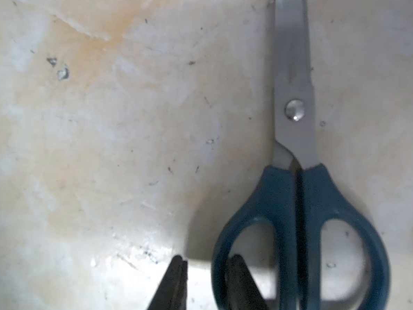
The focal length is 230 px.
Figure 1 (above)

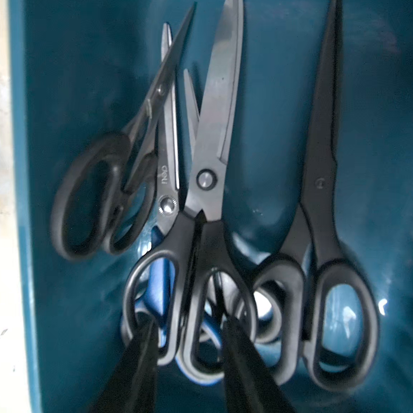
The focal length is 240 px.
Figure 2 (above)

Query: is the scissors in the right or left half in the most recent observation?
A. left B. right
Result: A
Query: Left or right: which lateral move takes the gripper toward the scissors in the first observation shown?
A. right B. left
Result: A
